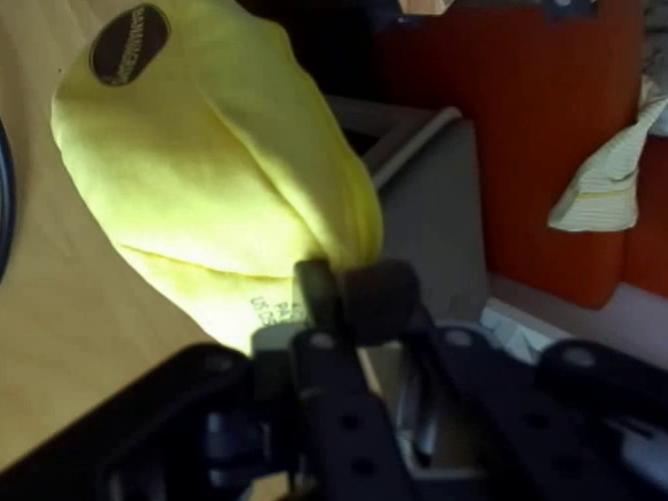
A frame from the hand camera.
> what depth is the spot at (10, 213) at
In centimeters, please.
33.6
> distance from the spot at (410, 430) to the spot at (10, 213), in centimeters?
26.4
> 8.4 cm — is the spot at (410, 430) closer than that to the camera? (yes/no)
No
